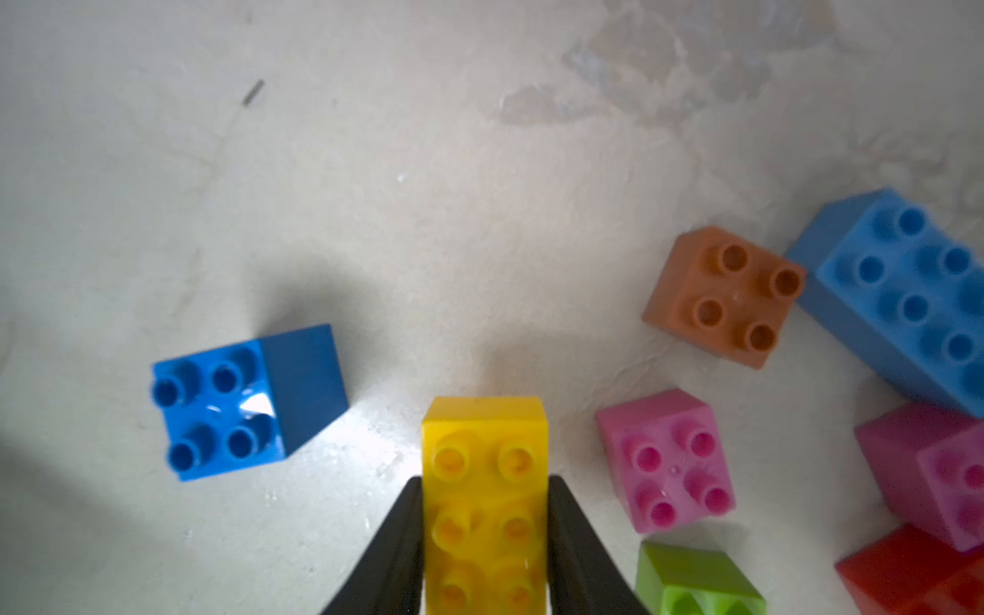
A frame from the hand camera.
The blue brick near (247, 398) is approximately 3.2 centimetres in width.
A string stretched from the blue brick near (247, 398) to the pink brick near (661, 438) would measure 12.2 centimetres.
